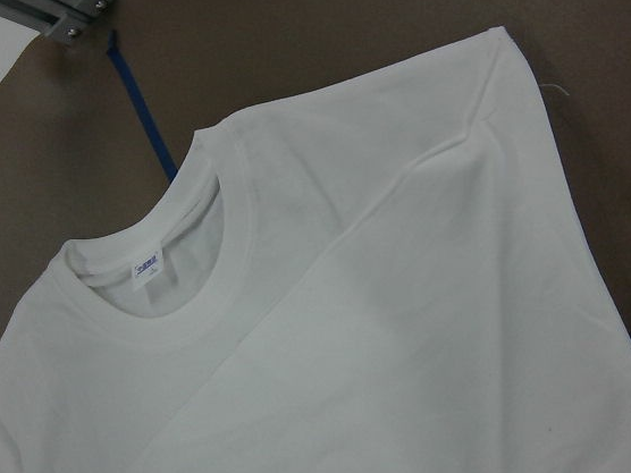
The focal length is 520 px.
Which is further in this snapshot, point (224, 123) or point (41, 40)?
point (41, 40)

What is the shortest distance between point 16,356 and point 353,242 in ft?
1.05

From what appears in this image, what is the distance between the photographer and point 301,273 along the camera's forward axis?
336mm

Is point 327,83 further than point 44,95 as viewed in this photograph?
No

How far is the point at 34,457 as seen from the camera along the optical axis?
441 millimetres

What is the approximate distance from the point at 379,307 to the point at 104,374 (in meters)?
0.23

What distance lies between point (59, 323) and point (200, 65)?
235 millimetres

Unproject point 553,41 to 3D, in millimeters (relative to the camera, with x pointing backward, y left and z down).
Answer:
(-275, -127, -104)

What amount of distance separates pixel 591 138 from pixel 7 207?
1.480 feet

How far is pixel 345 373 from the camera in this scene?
1.057ft

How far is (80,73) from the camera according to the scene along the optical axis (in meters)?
0.42

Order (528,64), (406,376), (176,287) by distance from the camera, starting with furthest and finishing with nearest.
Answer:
(176,287) > (406,376) > (528,64)

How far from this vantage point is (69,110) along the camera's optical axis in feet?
1.40

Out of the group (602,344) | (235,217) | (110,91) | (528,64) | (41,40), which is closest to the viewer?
(602,344)

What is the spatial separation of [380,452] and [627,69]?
0.815 feet

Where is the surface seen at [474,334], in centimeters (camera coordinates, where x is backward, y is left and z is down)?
(-28.7, -8.7, 5.3)

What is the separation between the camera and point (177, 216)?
0.38 metres

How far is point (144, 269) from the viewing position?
378 millimetres

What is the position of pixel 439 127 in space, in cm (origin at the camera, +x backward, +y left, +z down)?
(-29.6, -7.1, -6.2)

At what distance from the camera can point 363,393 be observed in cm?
31.7

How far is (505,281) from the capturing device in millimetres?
279

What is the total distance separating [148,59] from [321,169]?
16.8 centimetres

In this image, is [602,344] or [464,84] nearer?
[602,344]
